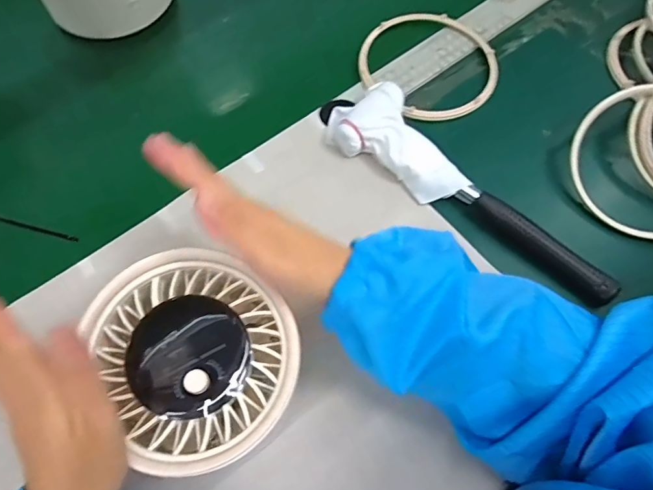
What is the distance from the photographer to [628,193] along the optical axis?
1.402ft

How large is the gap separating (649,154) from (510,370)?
0.901ft

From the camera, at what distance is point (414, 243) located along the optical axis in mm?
281

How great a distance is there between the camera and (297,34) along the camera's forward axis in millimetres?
983

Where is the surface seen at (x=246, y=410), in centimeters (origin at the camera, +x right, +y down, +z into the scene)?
(-5.0, 10.2, 26.3)

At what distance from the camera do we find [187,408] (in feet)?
0.834

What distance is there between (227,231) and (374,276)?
3.37 inches

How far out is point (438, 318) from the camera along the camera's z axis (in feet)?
0.789

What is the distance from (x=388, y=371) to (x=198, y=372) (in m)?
0.113

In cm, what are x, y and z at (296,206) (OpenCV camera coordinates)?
(-2.9, -3.4, 40.6)

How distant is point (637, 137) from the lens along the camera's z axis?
1.380 feet

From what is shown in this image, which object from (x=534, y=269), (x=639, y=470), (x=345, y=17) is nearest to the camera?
(x=639, y=470)

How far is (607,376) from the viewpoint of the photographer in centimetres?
26.2

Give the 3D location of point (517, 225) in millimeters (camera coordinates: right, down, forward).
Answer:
(158, -15, 380)

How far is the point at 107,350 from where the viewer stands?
0.908 feet

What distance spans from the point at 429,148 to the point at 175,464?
319 millimetres

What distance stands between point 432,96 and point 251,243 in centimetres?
30.6

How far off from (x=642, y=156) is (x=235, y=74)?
0.807m

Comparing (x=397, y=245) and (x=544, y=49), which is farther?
(x=544, y=49)

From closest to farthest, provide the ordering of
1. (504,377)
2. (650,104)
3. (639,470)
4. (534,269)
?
(639,470)
(504,377)
(534,269)
(650,104)

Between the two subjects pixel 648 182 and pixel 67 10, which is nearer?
pixel 648 182

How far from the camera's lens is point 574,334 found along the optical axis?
269mm

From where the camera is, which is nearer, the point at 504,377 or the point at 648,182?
the point at 504,377
